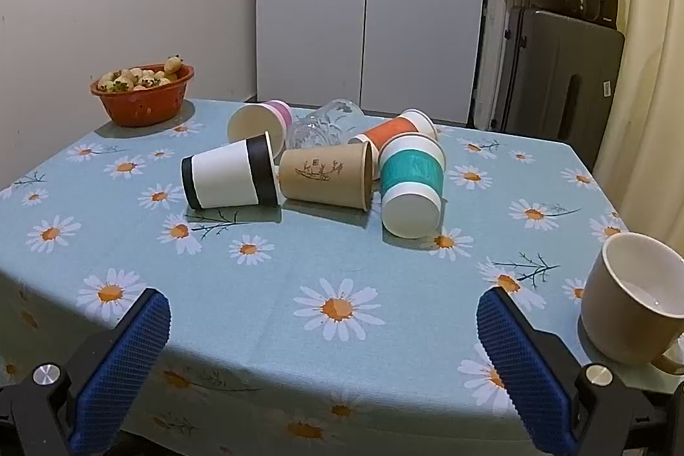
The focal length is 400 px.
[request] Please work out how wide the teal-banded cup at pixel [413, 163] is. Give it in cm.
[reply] ~5.8 cm.
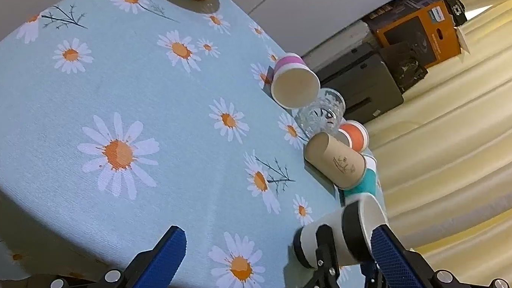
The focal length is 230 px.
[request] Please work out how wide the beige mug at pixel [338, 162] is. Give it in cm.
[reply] ~5.6 cm.
